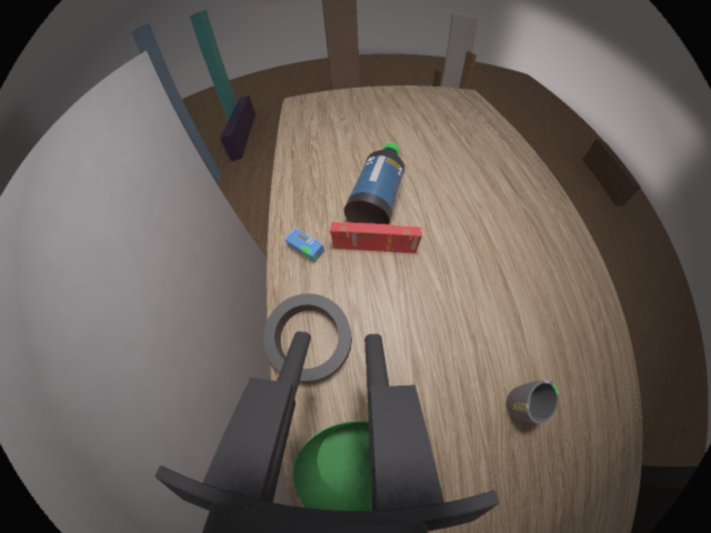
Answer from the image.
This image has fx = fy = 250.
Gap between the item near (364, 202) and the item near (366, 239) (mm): 13
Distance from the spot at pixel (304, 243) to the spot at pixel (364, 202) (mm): 98
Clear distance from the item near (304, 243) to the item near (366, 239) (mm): 13
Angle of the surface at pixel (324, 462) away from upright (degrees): 90
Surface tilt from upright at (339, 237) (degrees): 1
